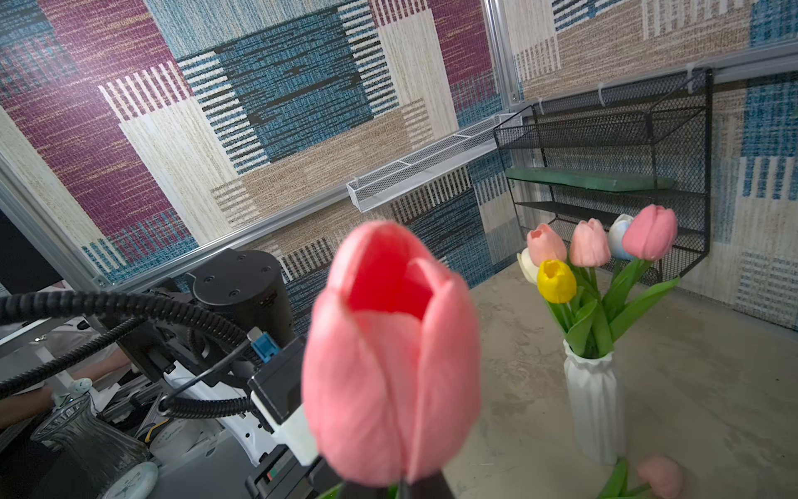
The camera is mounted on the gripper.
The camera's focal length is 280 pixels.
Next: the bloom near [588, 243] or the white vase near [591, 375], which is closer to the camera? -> the bloom
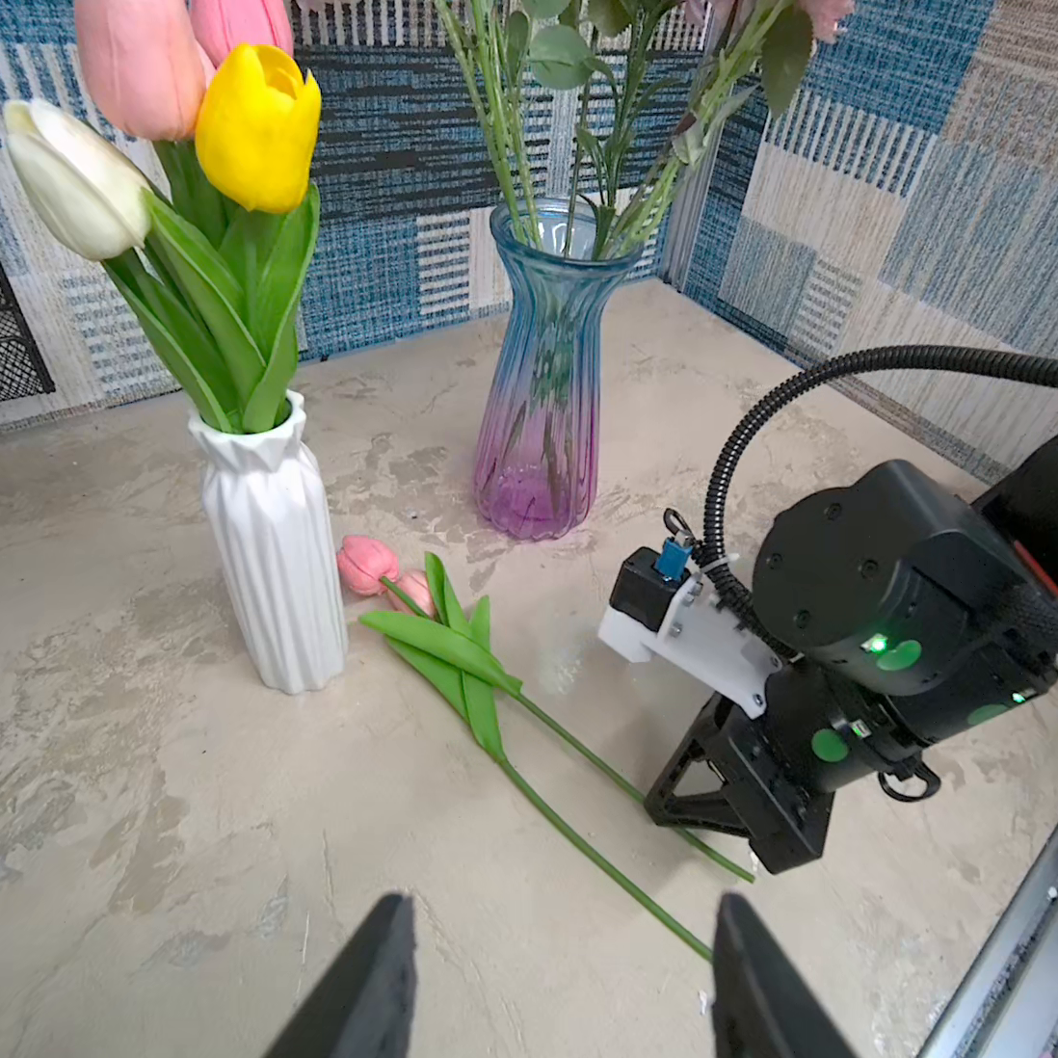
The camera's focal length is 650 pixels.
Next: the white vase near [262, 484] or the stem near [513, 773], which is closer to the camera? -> the white vase
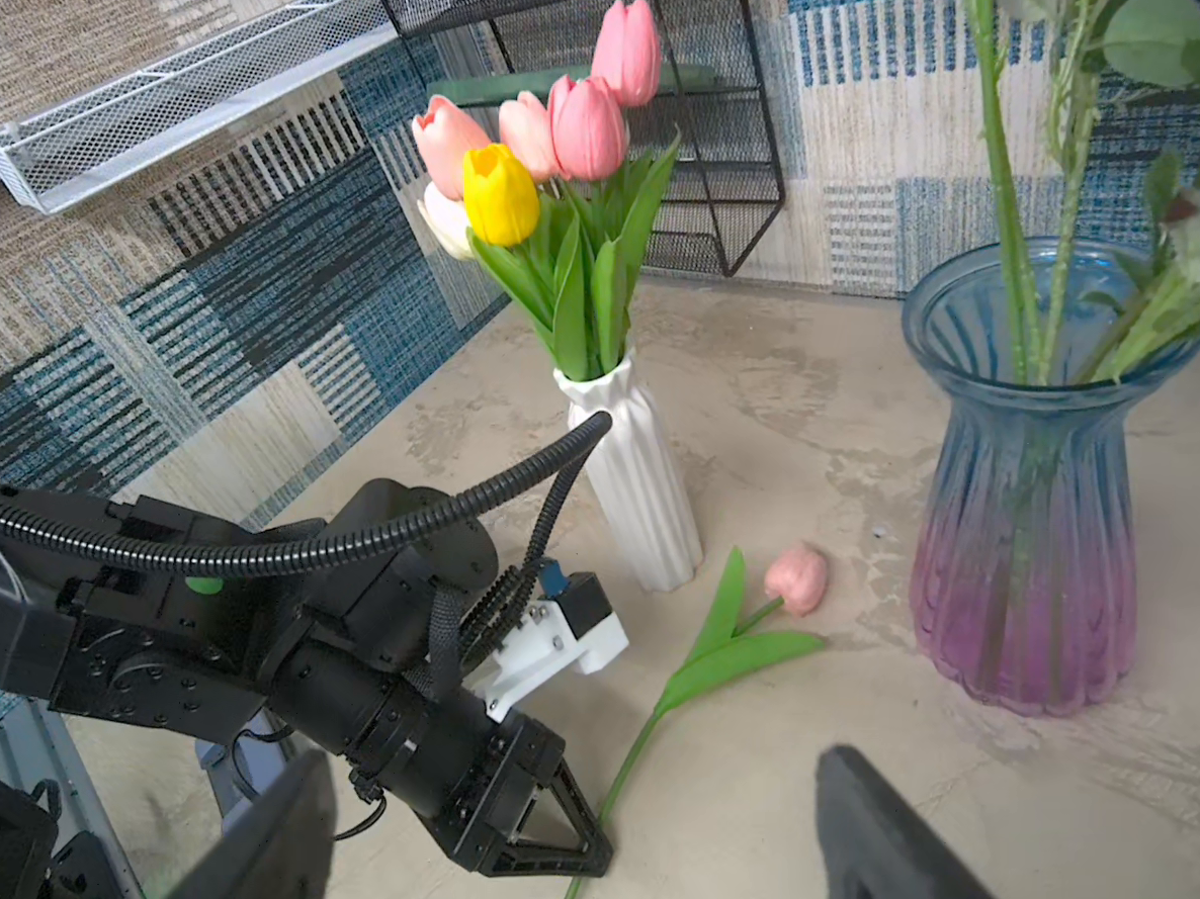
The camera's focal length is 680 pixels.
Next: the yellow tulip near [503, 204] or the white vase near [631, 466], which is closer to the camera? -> the yellow tulip
